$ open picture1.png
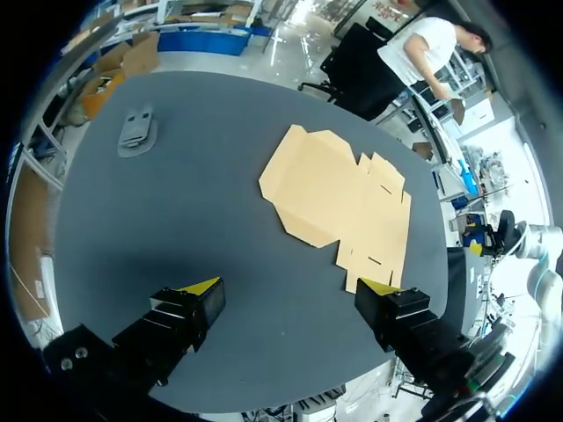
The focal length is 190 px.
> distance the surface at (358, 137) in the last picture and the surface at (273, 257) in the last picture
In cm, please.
About 39.3 cm
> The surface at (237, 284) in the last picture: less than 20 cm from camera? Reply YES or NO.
NO
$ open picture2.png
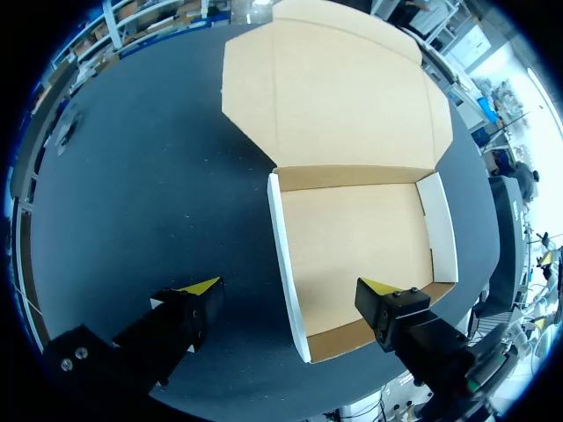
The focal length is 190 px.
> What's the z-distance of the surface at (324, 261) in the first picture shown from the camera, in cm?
About 31.6 cm
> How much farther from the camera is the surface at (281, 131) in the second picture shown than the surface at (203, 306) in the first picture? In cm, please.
4.3 cm
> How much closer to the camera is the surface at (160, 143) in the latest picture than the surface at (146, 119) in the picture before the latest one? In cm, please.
6.8 cm
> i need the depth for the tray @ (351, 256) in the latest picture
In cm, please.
About 17.1 cm
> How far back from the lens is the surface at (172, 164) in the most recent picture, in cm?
About 15.4 cm
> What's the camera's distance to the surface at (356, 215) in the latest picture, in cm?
About 18.0 cm
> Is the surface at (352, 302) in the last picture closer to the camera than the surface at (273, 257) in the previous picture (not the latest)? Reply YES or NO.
YES
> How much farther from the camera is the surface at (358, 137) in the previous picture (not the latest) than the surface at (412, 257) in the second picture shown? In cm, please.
26.8 cm
